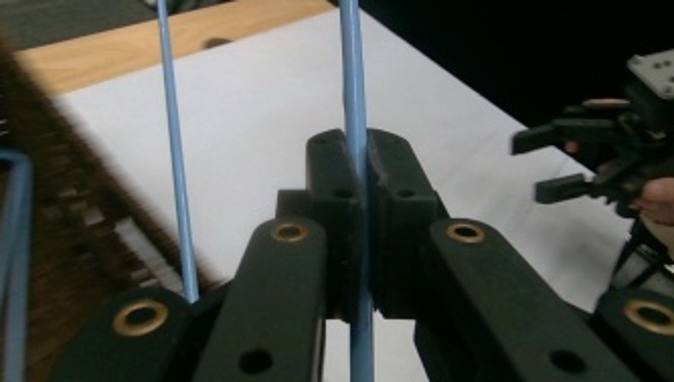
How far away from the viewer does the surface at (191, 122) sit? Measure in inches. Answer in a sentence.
Measured from the camera, the surface at (191, 122) is 16.8 in away.

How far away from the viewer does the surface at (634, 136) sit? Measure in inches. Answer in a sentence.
Measured from the camera, the surface at (634, 136) is 15.2 in away.

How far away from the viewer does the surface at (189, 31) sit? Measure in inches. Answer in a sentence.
Measured from the camera, the surface at (189, 31) is 22.0 in away.

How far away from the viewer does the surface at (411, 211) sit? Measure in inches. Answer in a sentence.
Measured from the camera, the surface at (411, 211) is 3.3 in away.

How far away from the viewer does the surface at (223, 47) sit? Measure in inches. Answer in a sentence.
Measured from the camera, the surface at (223, 47) is 20.6 in away.

